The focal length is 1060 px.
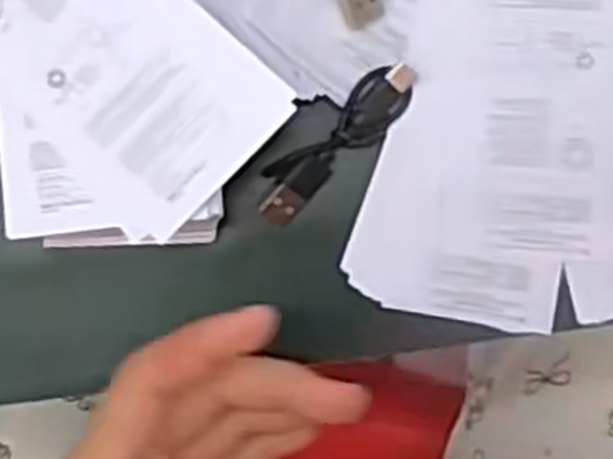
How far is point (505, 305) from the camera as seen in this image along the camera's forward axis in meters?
0.34

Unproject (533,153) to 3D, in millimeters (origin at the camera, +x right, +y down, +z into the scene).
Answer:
(73, -25, 346)

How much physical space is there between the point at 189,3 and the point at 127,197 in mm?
58

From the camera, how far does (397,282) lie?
1.124 feet

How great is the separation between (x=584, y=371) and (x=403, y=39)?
22.7 cm

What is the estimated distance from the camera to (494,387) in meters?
0.54

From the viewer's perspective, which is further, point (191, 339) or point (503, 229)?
point (503, 229)

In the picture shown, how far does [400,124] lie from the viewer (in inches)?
13.53

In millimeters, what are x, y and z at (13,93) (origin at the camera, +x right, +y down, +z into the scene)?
(-85, -40, 301)

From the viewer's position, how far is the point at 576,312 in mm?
346

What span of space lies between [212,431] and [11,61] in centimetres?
12.6

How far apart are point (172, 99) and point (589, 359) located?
0.920 feet

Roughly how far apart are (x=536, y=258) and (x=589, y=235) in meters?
0.02

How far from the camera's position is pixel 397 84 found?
334mm

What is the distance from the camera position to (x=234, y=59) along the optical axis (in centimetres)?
29.6

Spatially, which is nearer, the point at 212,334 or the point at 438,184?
the point at 212,334

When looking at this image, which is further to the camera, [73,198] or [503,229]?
[503,229]

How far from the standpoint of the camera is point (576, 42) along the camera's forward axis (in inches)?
13.55

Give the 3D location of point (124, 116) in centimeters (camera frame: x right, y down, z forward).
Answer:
(-5.3, -3.3, 30.2)

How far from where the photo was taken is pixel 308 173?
1.108 feet
